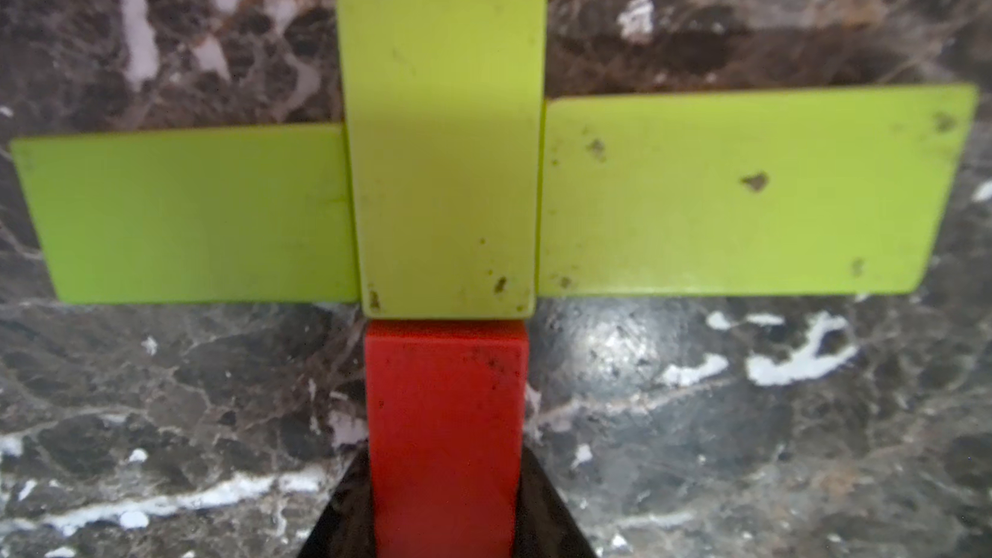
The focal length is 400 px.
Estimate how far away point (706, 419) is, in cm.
9.0
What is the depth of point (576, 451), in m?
0.09
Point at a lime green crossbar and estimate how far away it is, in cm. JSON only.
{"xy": [785, 191], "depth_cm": 6.1}
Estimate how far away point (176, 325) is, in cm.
9.1
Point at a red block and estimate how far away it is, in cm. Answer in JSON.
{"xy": [445, 369], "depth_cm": 7.1}
